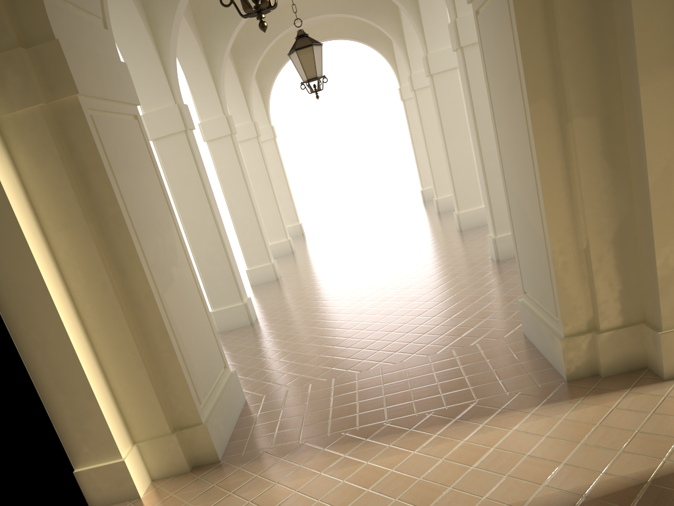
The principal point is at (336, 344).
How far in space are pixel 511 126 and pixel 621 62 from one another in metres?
1.09

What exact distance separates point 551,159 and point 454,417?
7.94 ft

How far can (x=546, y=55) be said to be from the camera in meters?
4.62

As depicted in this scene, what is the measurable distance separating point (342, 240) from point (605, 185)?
43.4 feet

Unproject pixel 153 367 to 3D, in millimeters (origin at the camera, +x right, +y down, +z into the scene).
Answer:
(-1791, 223, 5612)

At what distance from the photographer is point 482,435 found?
4972 millimetres

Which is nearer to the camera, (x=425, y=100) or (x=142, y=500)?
(x=142, y=500)

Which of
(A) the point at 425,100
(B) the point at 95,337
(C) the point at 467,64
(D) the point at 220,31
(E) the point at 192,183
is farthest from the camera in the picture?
(A) the point at 425,100

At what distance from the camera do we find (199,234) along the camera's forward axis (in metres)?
10.4

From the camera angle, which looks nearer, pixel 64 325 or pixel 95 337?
pixel 64 325

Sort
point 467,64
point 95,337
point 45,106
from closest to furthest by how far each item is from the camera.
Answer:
point 45,106, point 95,337, point 467,64

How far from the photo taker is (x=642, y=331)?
17.1 feet

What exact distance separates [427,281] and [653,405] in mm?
5984

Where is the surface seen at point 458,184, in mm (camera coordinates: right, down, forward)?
(2874, -3788, 13640)

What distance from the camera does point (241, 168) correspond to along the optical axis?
13.7 m

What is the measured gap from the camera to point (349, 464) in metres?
5.13

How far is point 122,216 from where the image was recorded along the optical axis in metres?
5.14

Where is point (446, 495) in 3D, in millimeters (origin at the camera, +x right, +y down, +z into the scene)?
(823, 1126, 4328)

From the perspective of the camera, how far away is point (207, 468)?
5788 millimetres

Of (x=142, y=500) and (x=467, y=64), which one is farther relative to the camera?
(x=467, y=64)

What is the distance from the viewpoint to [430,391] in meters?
6.07

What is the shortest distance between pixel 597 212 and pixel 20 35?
4.99 m

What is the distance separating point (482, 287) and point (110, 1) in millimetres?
7176
